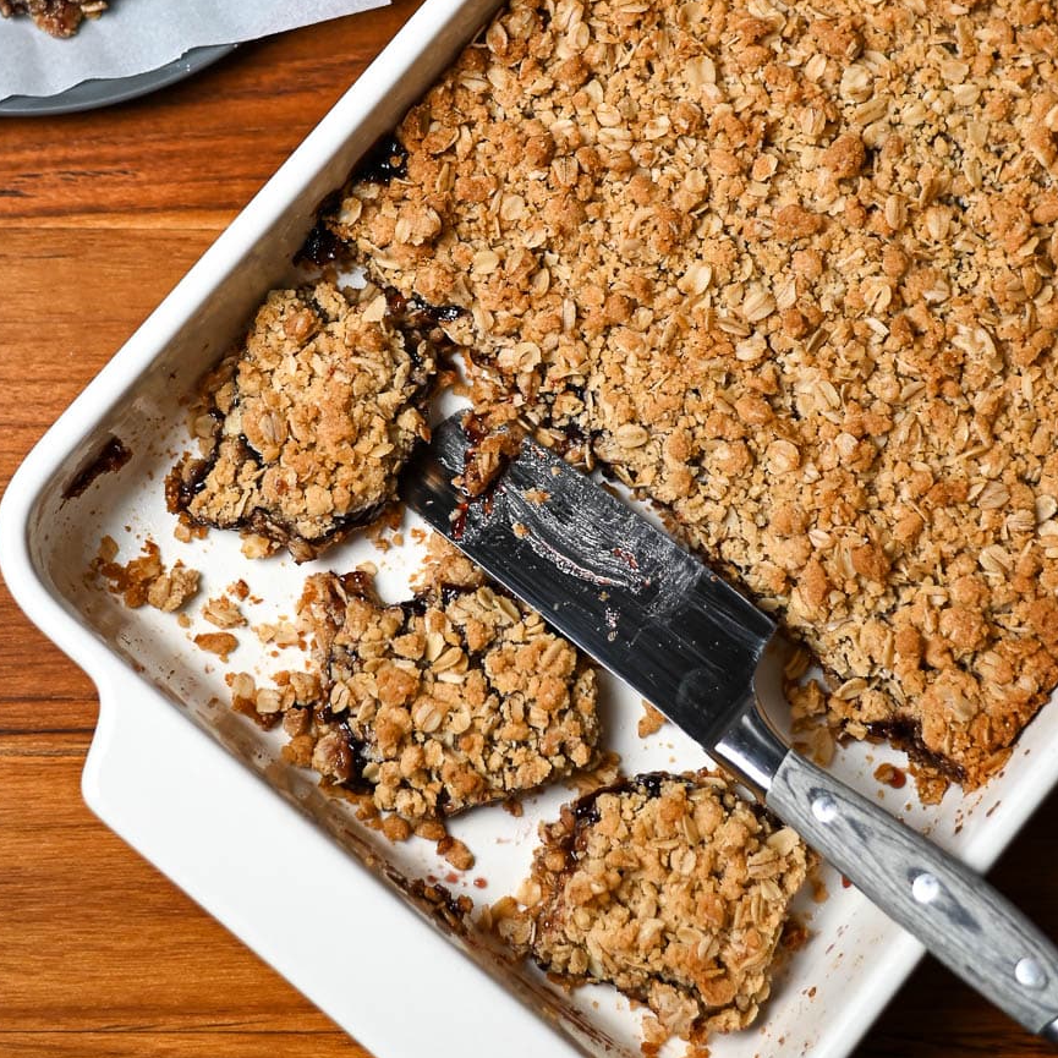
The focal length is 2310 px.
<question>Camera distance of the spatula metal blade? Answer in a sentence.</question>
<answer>Measured from the camera, the spatula metal blade is 59.2 cm away.</answer>
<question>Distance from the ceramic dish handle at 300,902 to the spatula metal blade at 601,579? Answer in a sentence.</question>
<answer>The segment joining the spatula metal blade at 601,579 and the ceramic dish handle at 300,902 has a length of 11.0 cm.</answer>
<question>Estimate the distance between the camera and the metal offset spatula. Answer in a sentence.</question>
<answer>Seen from the camera, the metal offset spatula lies at a depth of 57.8 cm.</answer>
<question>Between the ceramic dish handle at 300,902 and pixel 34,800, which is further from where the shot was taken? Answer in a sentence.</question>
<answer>Of the two, pixel 34,800 and the ceramic dish handle at 300,902, the farther is pixel 34,800.</answer>
